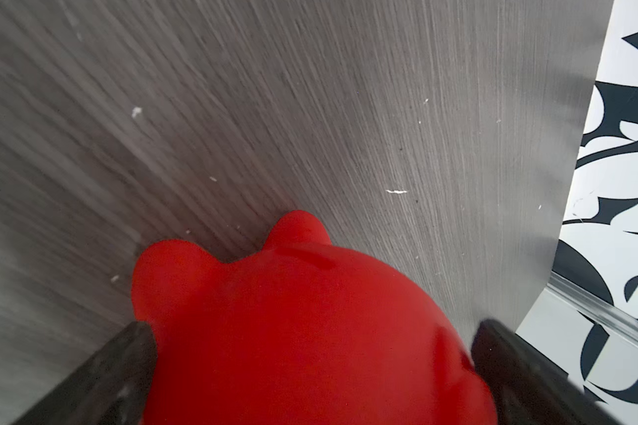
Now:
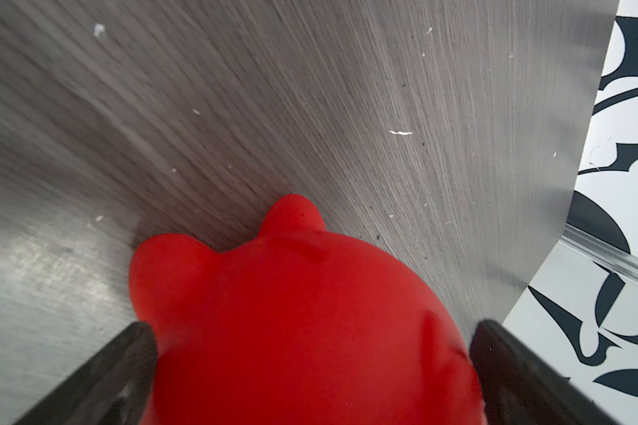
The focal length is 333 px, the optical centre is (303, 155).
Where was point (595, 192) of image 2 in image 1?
[578, 243]
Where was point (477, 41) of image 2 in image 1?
[468, 108]
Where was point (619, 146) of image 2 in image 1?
[600, 199]
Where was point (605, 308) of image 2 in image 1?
[590, 360]
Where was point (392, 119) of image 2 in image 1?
[389, 180]
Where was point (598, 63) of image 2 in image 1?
[580, 122]
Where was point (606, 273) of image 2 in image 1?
[590, 324]
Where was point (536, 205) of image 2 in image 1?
[522, 254]
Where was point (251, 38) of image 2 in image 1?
[268, 114]
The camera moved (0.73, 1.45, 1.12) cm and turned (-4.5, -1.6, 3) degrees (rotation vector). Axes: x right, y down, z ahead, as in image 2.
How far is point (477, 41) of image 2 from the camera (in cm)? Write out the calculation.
Same point in image 1: (468, 108)
Lens distortion: small, but non-square pixels can throw off triangulation
Estimated depth ~ 21.6 cm
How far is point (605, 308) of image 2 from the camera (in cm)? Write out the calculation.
Same point in image 1: (590, 360)
Lens distortion: small, but non-square pixels can throw off triangulation
Estimated depth ~ 68.6 cm
